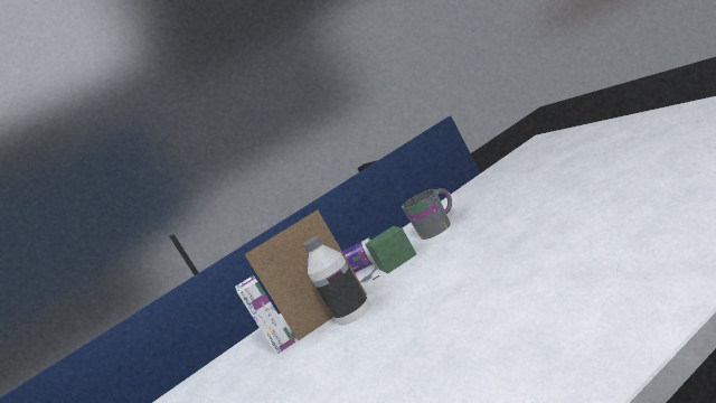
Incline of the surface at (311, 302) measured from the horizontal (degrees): 90
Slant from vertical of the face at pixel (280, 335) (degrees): 0
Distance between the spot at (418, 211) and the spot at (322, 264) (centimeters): 27.3
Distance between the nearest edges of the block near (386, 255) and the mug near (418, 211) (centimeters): 4.0
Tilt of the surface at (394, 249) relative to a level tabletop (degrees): 90
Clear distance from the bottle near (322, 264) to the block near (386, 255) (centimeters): 9.4
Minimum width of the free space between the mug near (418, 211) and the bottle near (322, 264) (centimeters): 21.2
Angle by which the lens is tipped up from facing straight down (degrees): 80
